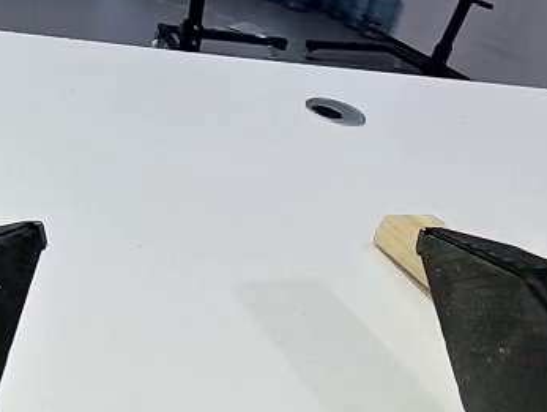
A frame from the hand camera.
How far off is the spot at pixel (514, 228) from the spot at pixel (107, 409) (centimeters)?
Roughly 30 cm.
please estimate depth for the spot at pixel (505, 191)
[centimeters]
Approximately 40 cm.
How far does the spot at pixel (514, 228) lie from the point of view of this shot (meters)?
It's roughly 0.36 m from the lens.
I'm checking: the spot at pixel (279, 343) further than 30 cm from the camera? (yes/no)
No.
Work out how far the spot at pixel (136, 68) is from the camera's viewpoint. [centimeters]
Close to 42 cm.
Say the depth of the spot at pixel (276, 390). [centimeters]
The spot at pixel (276, 390) sits about 19 cm away.
